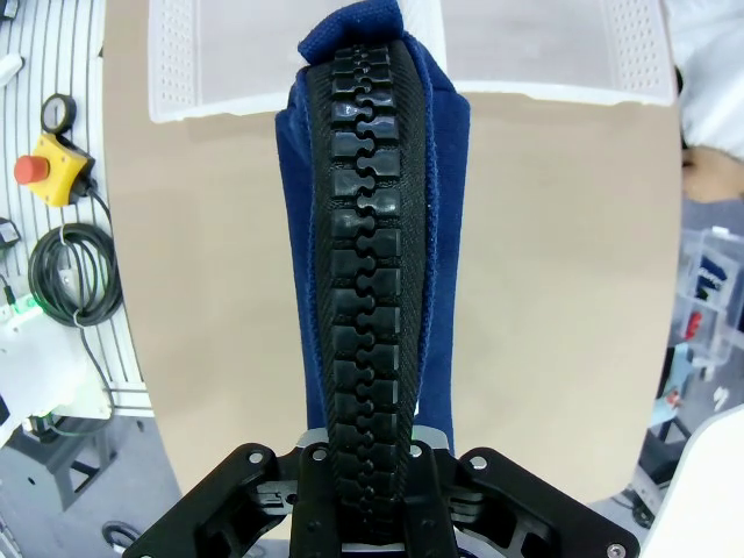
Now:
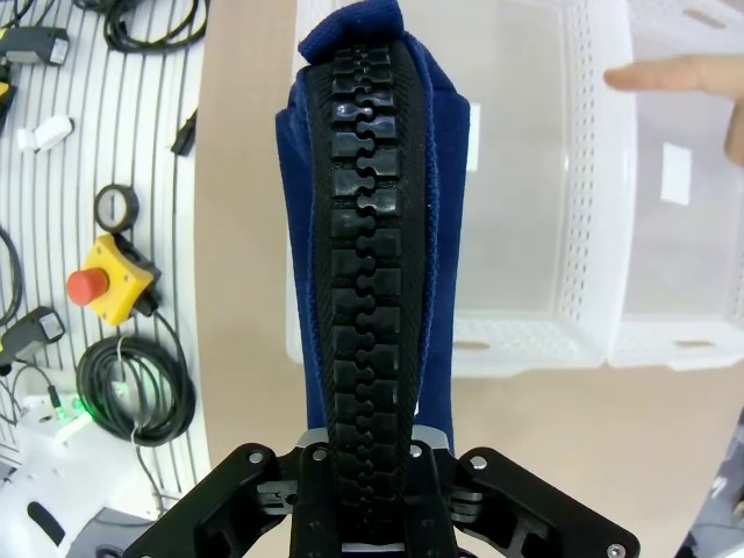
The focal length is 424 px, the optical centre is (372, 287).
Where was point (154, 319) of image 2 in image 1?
[90, 199]
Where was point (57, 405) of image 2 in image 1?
[12, 302]
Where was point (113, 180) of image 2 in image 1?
[56, 93]
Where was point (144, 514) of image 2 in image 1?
[97, 413]
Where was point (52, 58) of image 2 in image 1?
[6, 13]
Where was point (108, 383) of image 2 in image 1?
[55, 271]
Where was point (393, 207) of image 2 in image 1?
moved
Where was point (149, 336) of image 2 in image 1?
[88, 218]
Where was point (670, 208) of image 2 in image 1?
out of view
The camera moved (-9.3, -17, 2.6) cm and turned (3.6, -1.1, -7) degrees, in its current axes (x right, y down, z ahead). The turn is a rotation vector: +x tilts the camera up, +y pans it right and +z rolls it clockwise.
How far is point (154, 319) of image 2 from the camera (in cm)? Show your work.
Same point in image 1: (90, 199)
Lens distortion: too large to triangulate
Depth: about 47.5 cm
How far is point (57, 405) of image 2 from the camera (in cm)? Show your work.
Same point in image 1: (12, 302)
Lens distortion: too large to triangulate
Depth: about 44.0 cm
